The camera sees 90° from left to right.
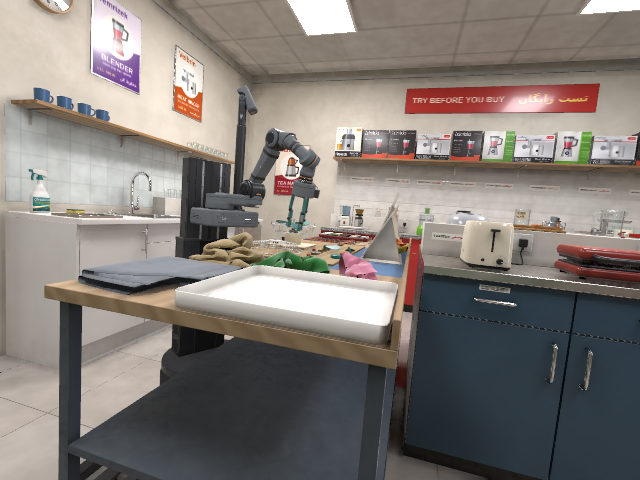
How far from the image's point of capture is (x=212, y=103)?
3.784 meters

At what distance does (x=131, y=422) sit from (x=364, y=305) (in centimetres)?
67.6

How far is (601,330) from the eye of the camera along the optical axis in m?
1.153

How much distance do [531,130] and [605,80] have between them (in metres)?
0.822

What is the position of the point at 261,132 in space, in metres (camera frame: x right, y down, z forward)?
(-0.830, -1.525, 4.582)

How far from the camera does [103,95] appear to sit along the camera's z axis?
249.8cm

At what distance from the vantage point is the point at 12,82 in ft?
6.375

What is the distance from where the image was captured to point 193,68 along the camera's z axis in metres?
3.404

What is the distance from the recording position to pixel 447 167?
12.879ft

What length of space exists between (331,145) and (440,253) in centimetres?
300.9

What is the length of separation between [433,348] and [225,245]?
0.919 metres

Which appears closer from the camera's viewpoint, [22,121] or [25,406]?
[25,406]

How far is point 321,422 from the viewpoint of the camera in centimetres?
89.0

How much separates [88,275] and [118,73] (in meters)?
2.562

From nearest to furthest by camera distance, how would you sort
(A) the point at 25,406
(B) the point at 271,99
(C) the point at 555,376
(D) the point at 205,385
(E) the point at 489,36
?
1. (D) the point at 205,385
2. (C) the point at 555,376
3. (A) the point at 25,406
4. (E) the point at 489,36
5. (B) the point at 271,99

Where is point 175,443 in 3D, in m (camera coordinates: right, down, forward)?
(-0.345, 0.486, 0.771)

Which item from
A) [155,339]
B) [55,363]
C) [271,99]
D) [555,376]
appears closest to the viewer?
[555,376]

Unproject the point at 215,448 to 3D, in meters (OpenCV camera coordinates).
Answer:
(-0.248, 0.494, 0.766)

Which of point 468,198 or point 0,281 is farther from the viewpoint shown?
point 468,198

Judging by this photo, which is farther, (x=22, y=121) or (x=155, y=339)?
(x=155, y=339)

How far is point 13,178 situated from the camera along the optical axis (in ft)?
6.534

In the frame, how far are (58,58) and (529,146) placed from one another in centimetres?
418.5

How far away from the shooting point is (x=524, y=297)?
121.5 cm
